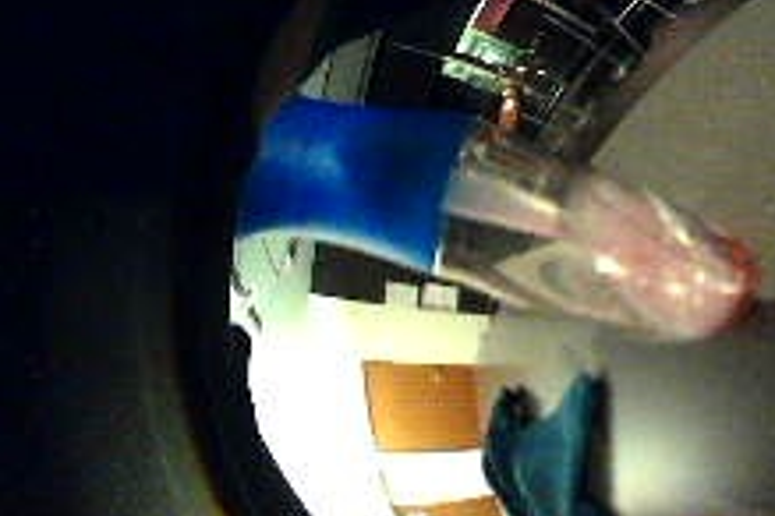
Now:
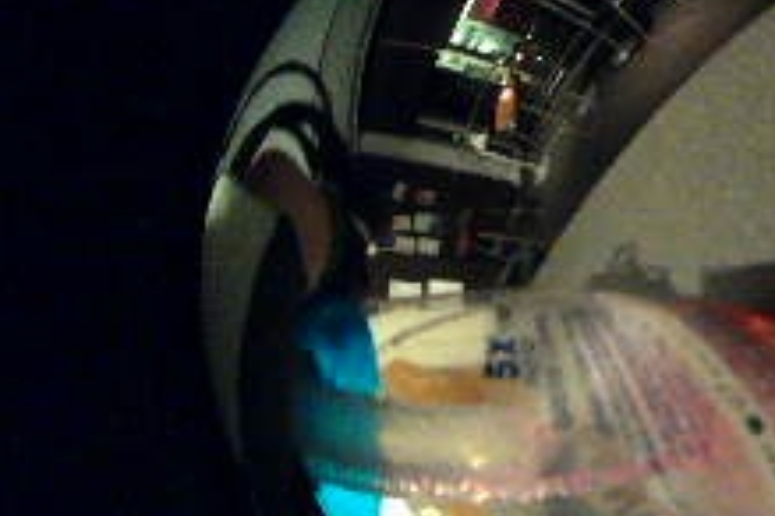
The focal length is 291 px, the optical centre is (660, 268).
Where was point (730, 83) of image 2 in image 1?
[685, 83]
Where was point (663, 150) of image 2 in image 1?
[638, 134]
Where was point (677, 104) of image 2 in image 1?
[649, 101]
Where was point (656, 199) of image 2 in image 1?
[631, 168]
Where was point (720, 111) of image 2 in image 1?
[676, 103]
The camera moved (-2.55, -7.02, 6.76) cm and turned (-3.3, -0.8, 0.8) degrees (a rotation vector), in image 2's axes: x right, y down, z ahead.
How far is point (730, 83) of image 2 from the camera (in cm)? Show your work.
Match in image 1: (685, 83)
Lens distortion: too large to triangulate
Estimated depth ≈ 18.6 cm
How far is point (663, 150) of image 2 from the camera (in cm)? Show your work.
Match in image 1: (638, 134)
Lens distortion: too large to triangulate
Estimated depth ≈ 22.8 cm
